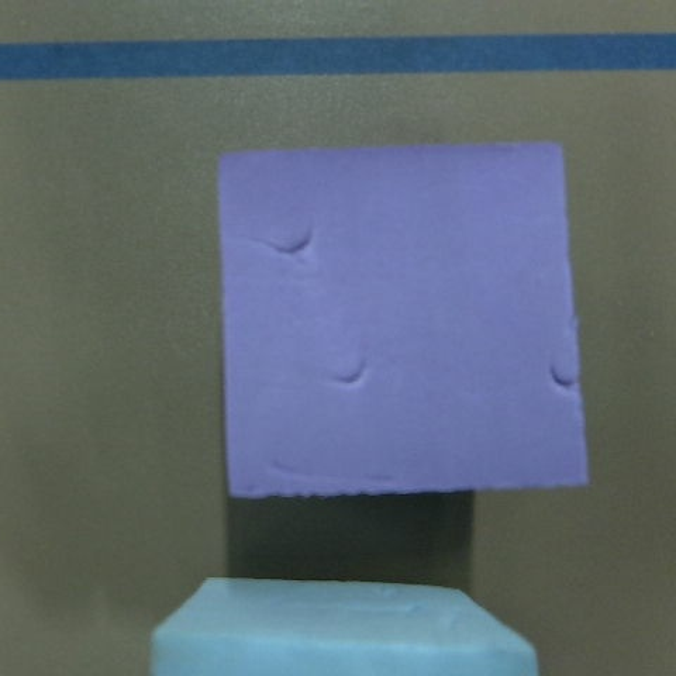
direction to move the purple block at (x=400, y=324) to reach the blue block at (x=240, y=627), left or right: left
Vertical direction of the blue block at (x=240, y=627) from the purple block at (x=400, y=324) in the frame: down
